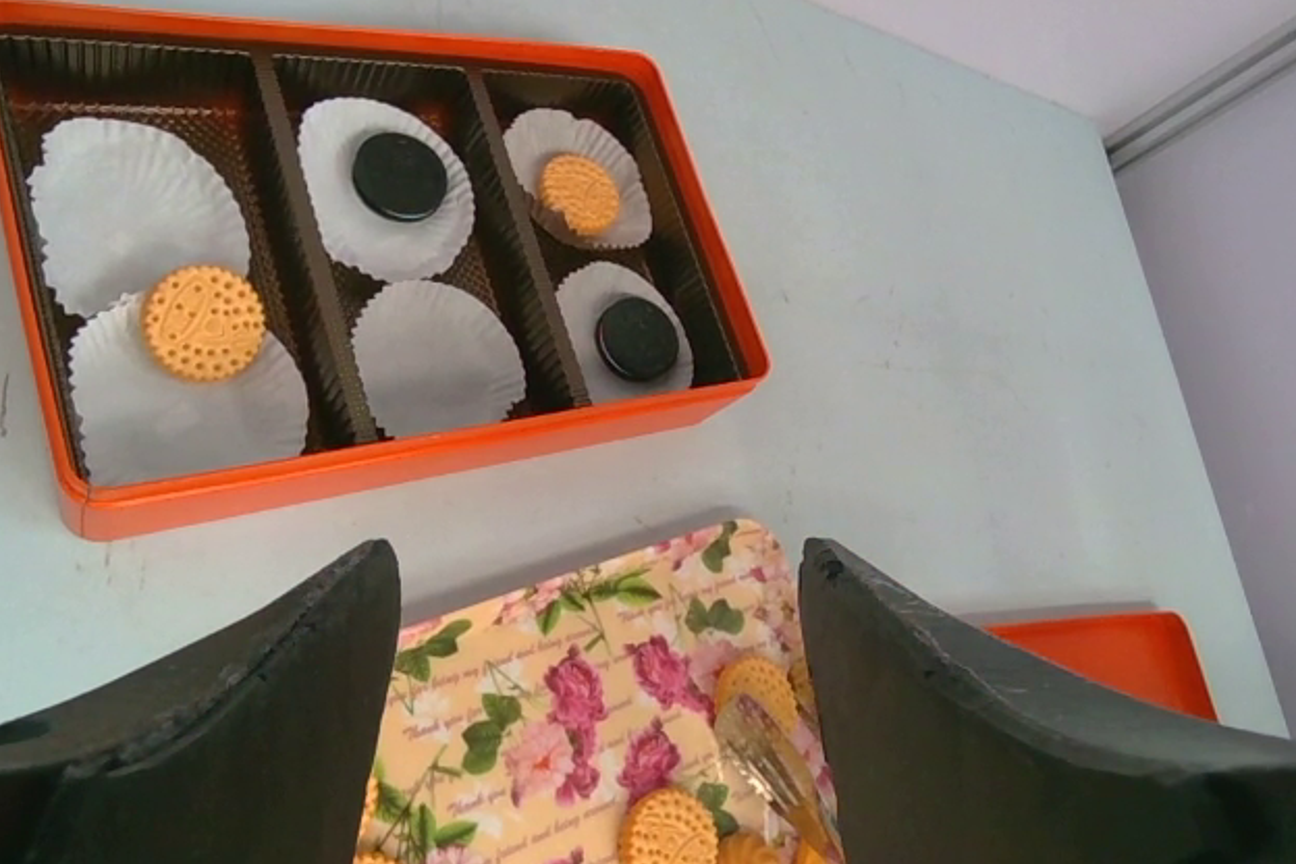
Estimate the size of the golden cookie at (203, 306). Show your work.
Physical span ~ 4.6 cm
Edges: (203, 266), (203, 381)
Span in pixels = 381 - 266 = 115 px
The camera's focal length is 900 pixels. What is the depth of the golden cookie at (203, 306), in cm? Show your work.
Distance = focal length * physical span / span in pixels = 900 * 4.6 / 115 = 36.0 cm
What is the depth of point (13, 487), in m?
0.330
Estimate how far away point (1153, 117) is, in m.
0.859
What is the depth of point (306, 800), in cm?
10.3
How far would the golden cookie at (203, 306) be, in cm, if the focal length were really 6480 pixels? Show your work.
Distance = focal length * physical span / span in pixels = 6480 * 4.6 / 115 = 259.2 cm
